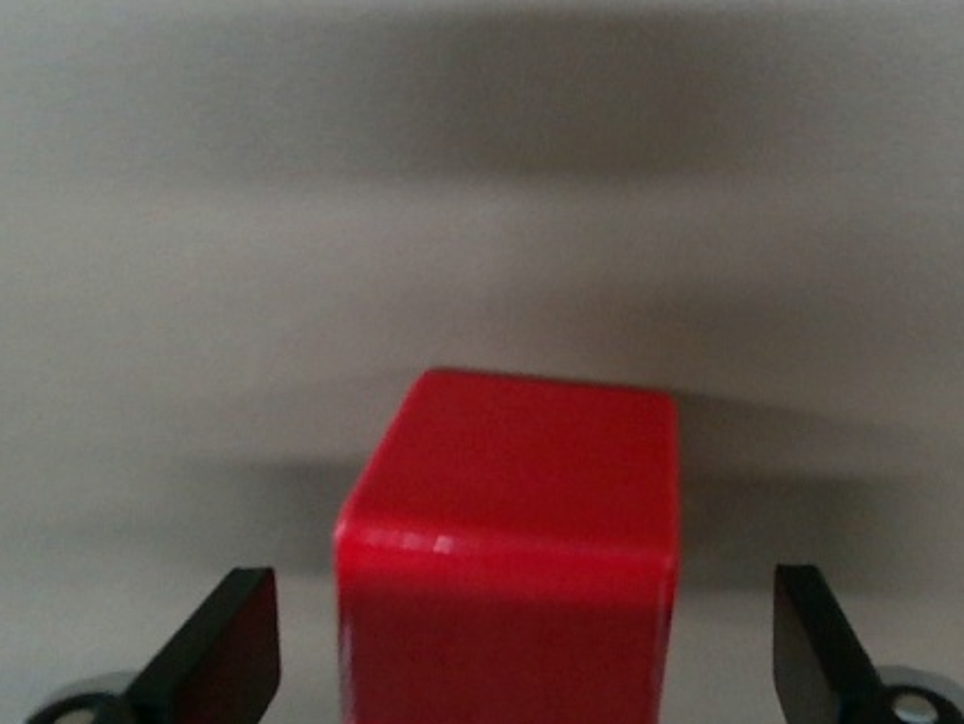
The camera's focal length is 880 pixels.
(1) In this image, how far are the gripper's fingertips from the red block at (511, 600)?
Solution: The fingertips are 0.049 m from the red block at (511, 600).
